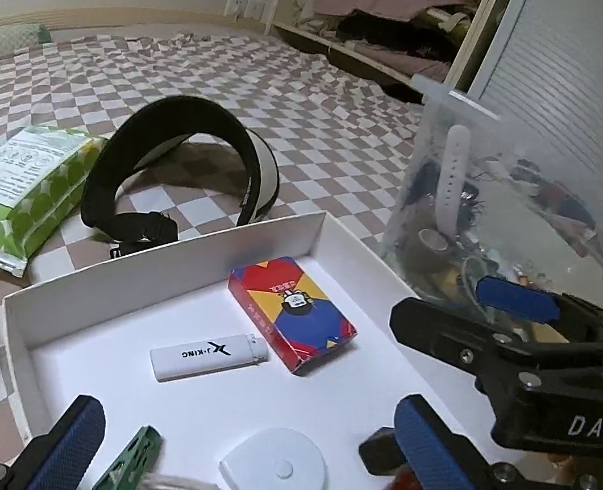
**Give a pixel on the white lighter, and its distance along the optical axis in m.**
(209,356), 0.209 meters

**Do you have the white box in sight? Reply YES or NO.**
YES

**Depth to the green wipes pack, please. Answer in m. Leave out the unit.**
0.212

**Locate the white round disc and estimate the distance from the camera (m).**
(274,471), 0.157 meters

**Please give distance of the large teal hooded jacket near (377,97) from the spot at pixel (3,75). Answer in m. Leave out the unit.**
not in the image

